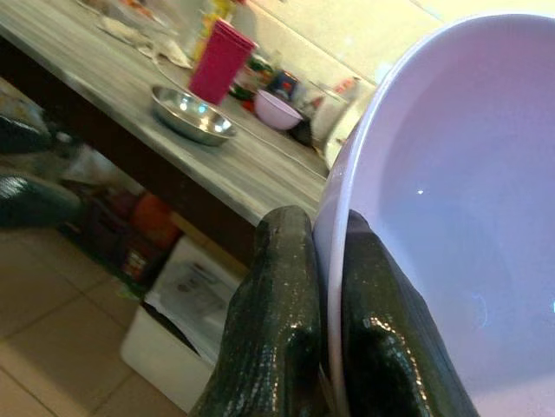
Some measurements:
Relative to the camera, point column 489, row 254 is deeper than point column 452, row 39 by 2.0in.
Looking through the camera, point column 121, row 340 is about 39.7in away.
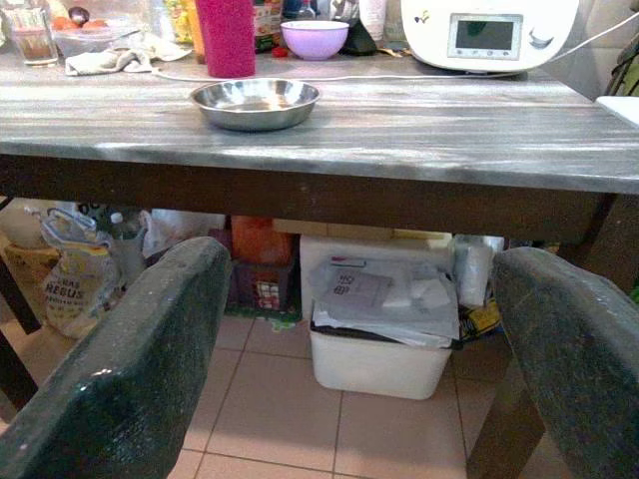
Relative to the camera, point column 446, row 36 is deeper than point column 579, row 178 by 12.7in.
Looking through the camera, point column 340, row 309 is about 34.6in away.
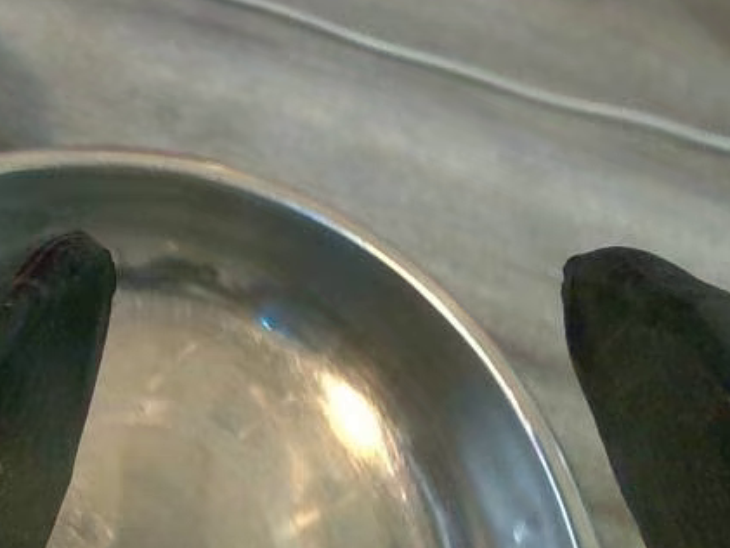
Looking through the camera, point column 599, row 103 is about 10.9in away.
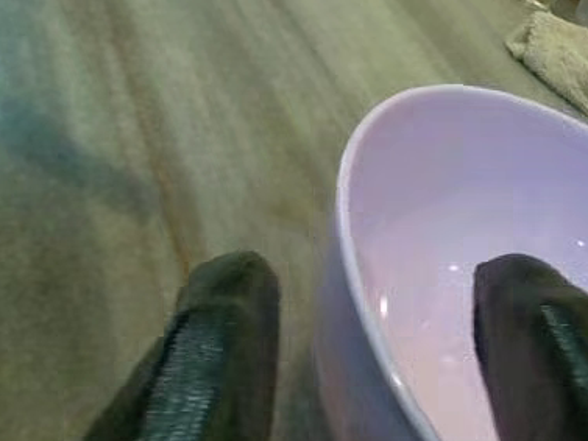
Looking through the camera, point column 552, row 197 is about 7.5in away.
